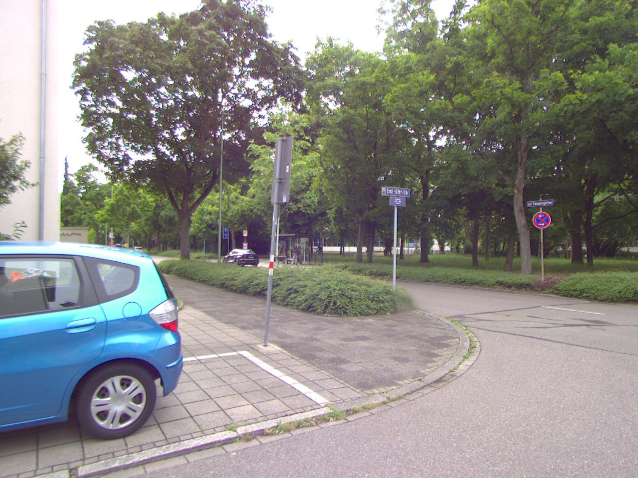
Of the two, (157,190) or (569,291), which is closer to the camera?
(569,291)

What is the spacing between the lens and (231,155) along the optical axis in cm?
2329

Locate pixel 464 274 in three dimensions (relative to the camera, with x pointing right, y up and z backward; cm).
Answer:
(627, -150, -1849)

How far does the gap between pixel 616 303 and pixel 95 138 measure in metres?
25.1

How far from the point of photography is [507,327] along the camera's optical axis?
8310 mm

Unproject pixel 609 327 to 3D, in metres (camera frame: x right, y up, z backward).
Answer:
(5.77, -1.69, -8.65)

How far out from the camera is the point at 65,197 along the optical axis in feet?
230

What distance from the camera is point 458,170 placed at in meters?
18.1

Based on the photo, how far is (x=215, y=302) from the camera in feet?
33.3

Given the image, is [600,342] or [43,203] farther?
[43,203]

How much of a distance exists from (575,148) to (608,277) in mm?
8617

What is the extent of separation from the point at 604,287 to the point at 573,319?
5.75 metres

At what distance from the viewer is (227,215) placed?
44563 millimetres

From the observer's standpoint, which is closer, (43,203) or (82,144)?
(43,203)

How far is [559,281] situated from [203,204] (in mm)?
46895

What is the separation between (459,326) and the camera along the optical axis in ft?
27.1

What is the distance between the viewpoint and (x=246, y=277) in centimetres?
1270

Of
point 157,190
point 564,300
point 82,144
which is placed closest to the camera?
point 564,300

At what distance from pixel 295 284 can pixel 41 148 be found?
7.28m

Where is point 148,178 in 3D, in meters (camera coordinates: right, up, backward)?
(-10.99, 3.74, -26.61)

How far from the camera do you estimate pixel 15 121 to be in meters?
10.1

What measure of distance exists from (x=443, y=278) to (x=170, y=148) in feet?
60.1

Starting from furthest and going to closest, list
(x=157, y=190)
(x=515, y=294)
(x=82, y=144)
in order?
1. (x=157, y=190)
2. (x=82, y=144)
3. (x=515, y=294)
